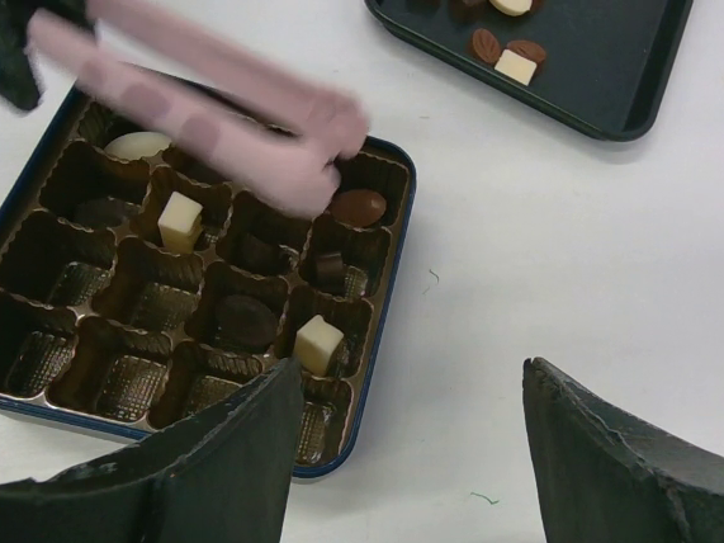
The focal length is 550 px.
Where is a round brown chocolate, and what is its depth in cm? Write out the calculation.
Position in the image: (246, 317)
Endpoints: (216, 309), (274, 335)
Apparent span = sqrt((274 - 216)^2 + (335 - 309)^2) = 64 px
Real span: about 3.5 cm
Distance = focal length * real span / apparent span = 550 * 3.5 / 64 = 30.1 cm
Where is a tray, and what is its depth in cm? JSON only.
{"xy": [55, 278], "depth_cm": 28.7}
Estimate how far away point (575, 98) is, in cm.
42.5
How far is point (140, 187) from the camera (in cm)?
29.7
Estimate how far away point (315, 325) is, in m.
0.281
